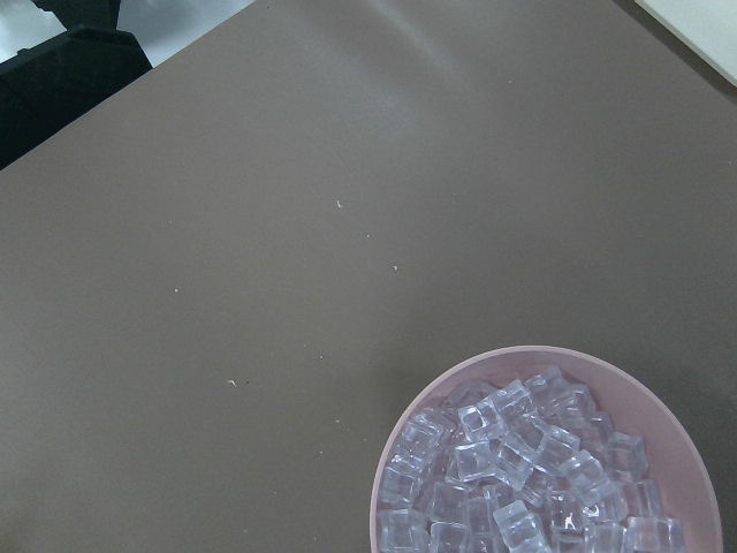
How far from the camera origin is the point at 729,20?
0.503 m

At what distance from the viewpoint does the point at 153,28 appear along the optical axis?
60.0 cm

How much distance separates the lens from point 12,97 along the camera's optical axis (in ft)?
1.428

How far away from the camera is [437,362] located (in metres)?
0.420

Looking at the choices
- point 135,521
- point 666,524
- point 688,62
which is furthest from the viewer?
point 688,62

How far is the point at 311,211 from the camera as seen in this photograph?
0.446 m

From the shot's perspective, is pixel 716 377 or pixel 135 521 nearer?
pixel 135 521

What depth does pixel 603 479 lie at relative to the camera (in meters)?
0.349

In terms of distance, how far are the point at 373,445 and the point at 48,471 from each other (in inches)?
9.42

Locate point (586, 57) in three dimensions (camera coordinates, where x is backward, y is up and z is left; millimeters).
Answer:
(-490, 204, -199)

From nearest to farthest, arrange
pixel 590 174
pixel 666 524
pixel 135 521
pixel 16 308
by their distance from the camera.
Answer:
pixel 666 524, pixel 135 521, pixel 16 308, pixel 590 174

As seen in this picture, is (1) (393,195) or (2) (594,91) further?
(2) (594,91)

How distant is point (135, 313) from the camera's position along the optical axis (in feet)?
1.382

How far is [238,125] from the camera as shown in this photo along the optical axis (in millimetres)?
463

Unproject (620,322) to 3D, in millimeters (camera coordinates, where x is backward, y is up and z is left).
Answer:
(-431, -34, -202)

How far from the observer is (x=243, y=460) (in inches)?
15.66

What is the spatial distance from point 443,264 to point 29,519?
362 mm

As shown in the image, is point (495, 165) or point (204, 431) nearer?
point (204, 431)

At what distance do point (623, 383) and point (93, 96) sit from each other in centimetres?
48.9

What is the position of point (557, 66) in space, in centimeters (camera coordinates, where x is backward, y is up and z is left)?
(-48.6, 19.4, -17.2)

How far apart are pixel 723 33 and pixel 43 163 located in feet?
2.045

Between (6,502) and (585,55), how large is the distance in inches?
23.58

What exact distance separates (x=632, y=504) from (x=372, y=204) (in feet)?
0.940
